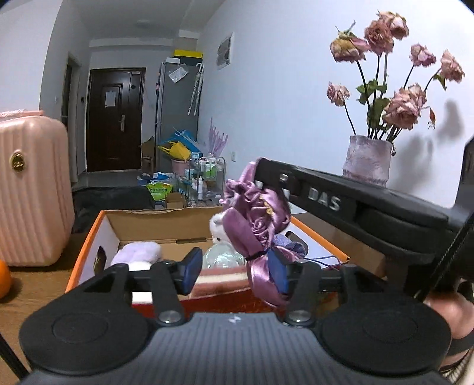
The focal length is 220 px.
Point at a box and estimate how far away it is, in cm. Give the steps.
Pixel: (173, 201)
Edge pixels: (165, 200), (185, 200)
Span in the image = 185 − 165 = 20 px
Real span ≈ 19.7 cm
Depth = focal length × real span ÷ span in the image = 220 × 19.7 ÷ 20 = 216.7 cm
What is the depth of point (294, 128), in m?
1.10
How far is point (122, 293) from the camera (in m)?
0.07
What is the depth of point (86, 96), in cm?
325.2
